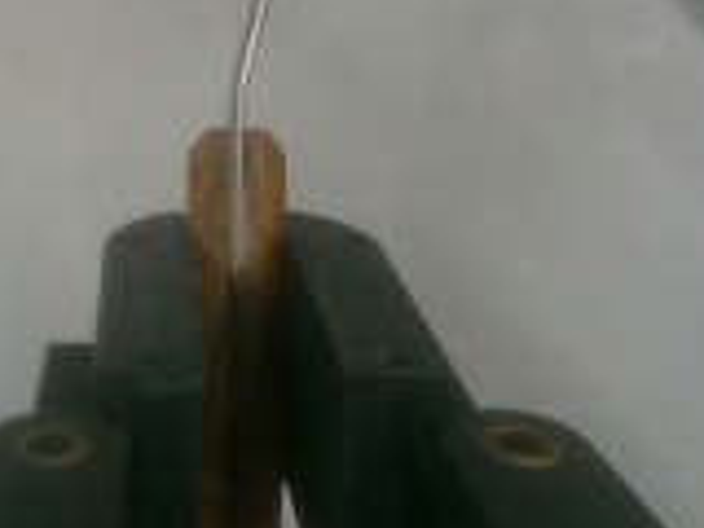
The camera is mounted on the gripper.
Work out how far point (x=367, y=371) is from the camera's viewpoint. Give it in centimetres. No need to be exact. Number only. 7
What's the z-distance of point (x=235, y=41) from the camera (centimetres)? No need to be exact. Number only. 18
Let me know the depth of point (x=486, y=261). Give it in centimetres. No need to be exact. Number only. 18
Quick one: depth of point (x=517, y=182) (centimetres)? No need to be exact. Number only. 19
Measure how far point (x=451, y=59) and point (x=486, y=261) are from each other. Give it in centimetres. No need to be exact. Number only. 4
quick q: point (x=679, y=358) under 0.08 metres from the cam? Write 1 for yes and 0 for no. 0
